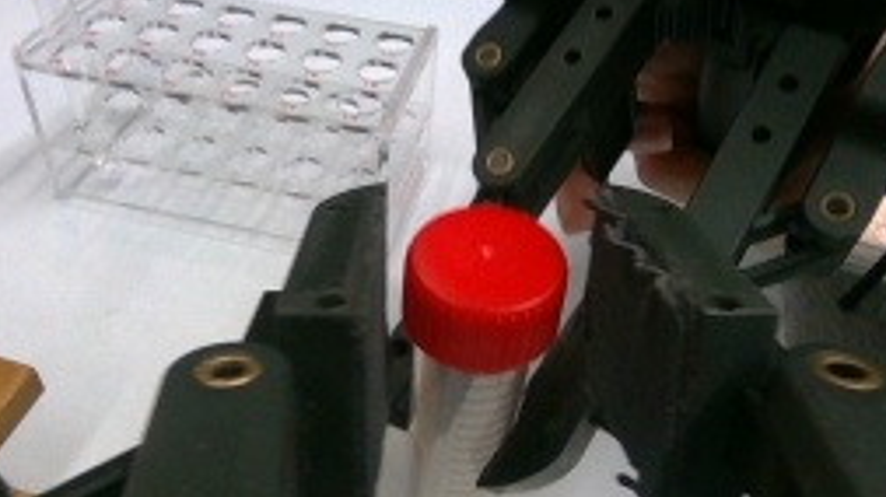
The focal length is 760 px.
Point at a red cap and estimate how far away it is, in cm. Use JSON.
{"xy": [485, 264], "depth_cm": 9.8}
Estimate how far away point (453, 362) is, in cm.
9.8
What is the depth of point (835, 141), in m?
0.118
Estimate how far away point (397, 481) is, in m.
0.248
